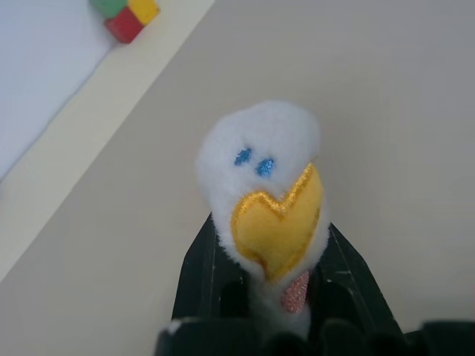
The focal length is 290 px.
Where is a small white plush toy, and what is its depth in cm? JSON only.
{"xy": [264, 179], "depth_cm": 6.4}
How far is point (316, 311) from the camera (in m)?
0.07
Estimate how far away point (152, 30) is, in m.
0.49
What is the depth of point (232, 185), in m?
0.07
